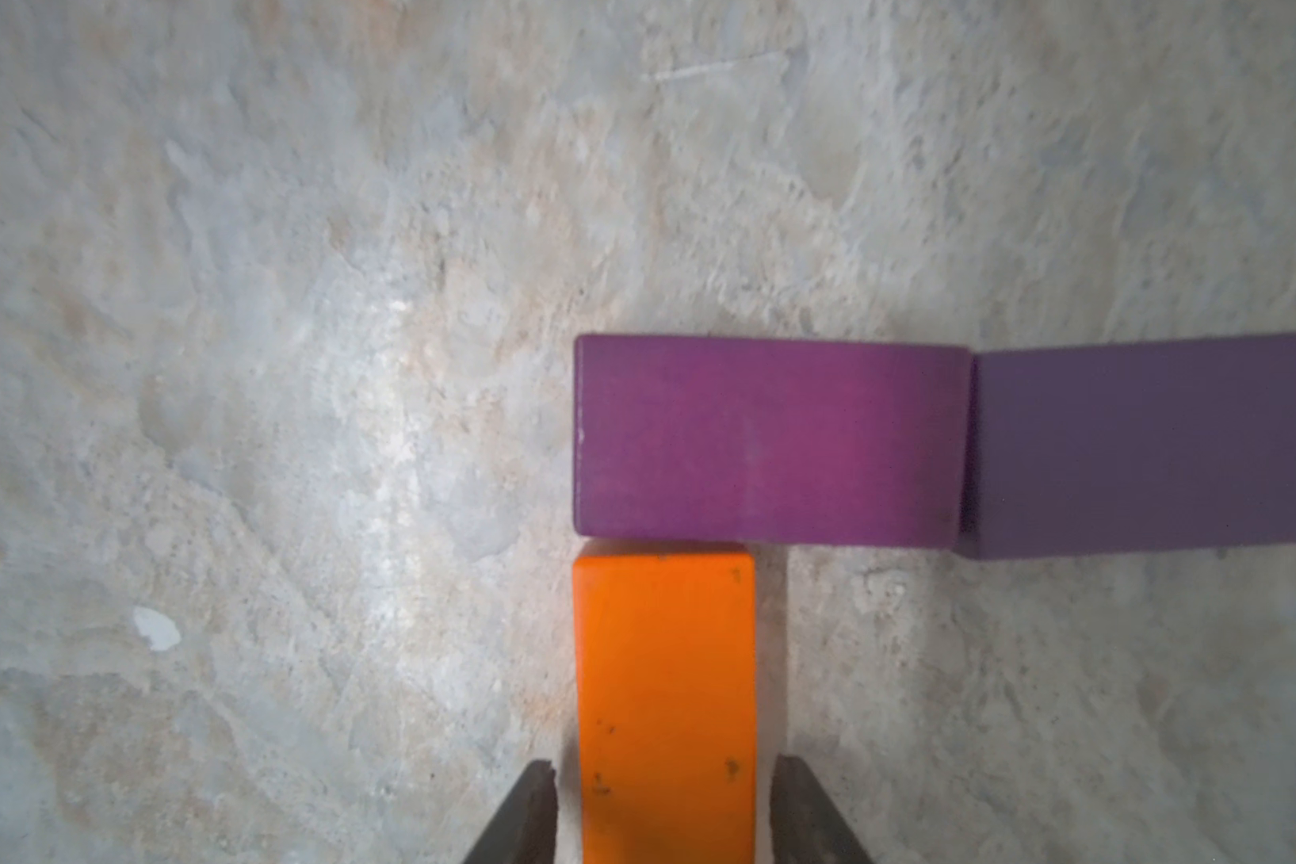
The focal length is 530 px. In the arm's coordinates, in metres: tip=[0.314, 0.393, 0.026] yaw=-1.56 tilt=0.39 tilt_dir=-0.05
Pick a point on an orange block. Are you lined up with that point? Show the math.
Orange block: pixel (664, 713)
Spot straight below the gripper: (666, 782)
Gap right in the picture ≈ -0.001 m
Gap up in the picture ≈ 0.018 m
Picture right, in the arm's axes = (cos(yaw), sin(yaw)) = (cos(-1.56), sin(-1.56)) = (0.011, -1.000)
Picture up, in the arm's axes = (-sin(yaw), cos(yaw)) = (1.000, 0.011)
Move = gap right · picture right + gap up · picture up = -0.001 · (0.011, -1.000) + 0.018 · (1.000, 0.011) = (0.018, 0.001) m
Goal = tip + move = (0.314, 0.393) + (0.018, 0.001) = (0.332, 0.394) m
Distance to move = √(0.018² + 0.001²) = 0.018 m
Lined up (within 0.02 m)? 0.018 < 0.02, so yes
